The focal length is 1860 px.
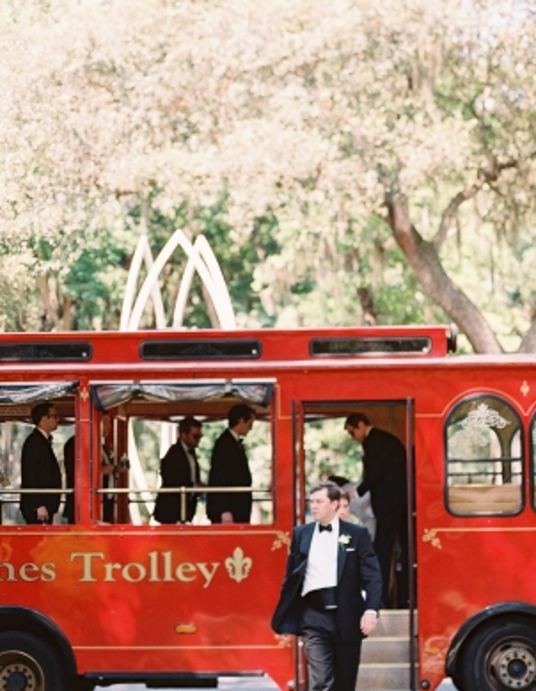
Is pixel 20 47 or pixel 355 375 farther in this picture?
pixel 20 47

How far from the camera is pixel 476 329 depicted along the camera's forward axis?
29.2m

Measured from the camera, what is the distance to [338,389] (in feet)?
49.3

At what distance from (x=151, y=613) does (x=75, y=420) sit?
1675 millimetres

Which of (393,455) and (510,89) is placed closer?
(393,455)

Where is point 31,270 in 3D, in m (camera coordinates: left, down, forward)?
(4.61, -1.45, 36.04)

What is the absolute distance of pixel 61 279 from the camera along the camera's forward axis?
1482 inches

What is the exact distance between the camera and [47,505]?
15.1m

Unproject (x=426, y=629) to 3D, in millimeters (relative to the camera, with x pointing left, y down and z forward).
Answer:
(-1256, 2246, 14769)

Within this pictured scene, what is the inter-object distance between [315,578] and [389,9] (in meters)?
15.8

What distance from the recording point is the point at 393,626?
14.9m

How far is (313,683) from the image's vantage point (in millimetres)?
12293

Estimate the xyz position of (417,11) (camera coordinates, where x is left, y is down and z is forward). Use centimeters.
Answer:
(-219, -486, 2705)

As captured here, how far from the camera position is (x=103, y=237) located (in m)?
39.3

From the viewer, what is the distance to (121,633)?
1491 centimetres

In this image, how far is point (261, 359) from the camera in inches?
594

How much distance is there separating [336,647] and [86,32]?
18.5 m

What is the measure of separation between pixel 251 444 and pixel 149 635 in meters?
1.91

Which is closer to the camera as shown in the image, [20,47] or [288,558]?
[288,558]

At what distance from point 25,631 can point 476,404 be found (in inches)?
161

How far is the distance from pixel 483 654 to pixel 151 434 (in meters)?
26.9
